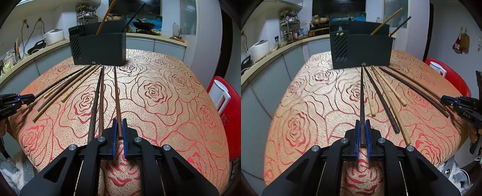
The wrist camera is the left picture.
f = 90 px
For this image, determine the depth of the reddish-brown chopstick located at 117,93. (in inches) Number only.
7.4
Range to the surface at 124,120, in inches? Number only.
4.8
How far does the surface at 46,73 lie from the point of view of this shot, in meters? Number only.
0.312
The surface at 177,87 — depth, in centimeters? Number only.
20.6
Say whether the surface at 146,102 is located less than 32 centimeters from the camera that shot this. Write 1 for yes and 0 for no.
1
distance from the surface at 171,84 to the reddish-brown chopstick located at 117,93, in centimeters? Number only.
14.6
